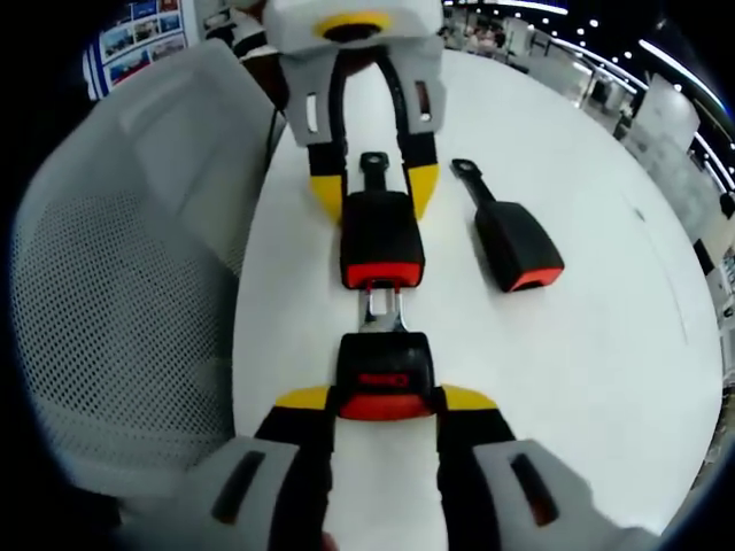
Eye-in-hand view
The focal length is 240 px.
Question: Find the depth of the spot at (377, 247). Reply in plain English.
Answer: Its depth is about 14.0cm.

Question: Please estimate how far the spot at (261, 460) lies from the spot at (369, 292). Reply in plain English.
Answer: Estimated: 11.4cm.

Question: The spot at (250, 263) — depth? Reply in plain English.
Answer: 16.9cm from the camera.

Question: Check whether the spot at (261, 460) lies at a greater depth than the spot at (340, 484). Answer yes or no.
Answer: no

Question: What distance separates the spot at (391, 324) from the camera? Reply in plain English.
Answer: 14.2cm.

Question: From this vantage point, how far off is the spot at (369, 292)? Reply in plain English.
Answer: I'd say 15.0cm.

